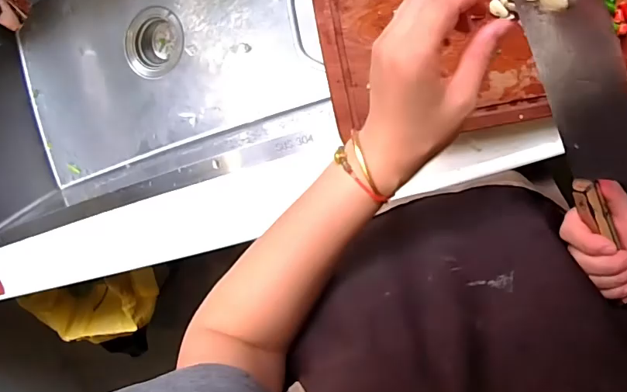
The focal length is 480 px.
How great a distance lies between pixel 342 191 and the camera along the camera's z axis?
0.323m

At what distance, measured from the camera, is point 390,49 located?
10.79 inches

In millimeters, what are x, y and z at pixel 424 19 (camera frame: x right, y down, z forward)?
(62, -103, 260)

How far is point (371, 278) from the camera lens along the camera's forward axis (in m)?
0.352

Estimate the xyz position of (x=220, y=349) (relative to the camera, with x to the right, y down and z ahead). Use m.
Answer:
(-0.071, 0.109, 0.330)

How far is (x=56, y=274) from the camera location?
0.661m

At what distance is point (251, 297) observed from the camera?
0.333 metres

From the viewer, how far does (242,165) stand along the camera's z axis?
55.0 cm

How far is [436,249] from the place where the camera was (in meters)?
0.365

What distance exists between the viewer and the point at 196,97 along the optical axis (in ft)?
2.378

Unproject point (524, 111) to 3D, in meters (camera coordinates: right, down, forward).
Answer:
(0.210, -0.085, 0.442)

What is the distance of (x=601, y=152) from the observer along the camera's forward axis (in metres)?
0.306

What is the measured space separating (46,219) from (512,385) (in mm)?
654
